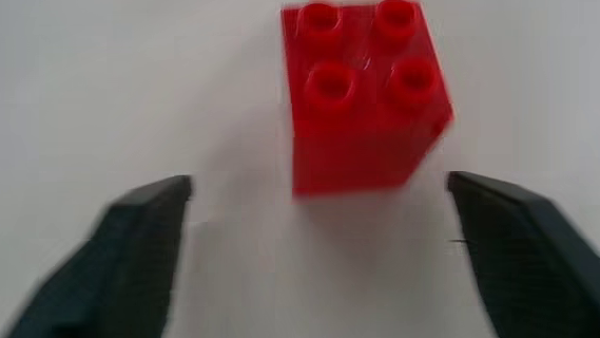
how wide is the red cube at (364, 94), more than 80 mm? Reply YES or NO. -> NO
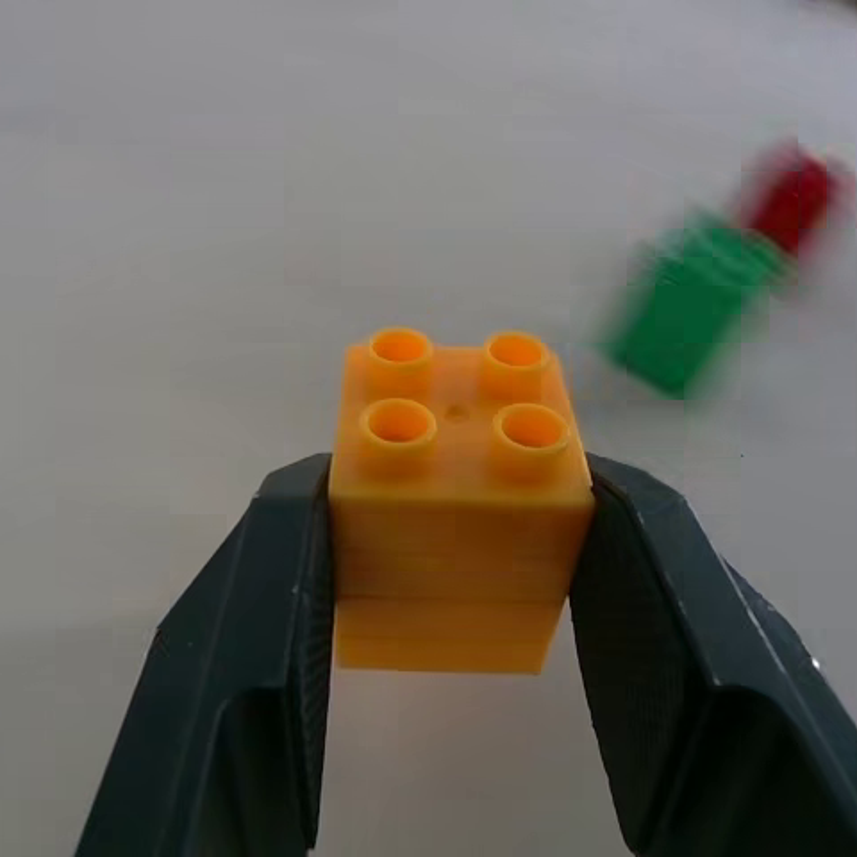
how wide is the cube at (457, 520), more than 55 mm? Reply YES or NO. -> NO
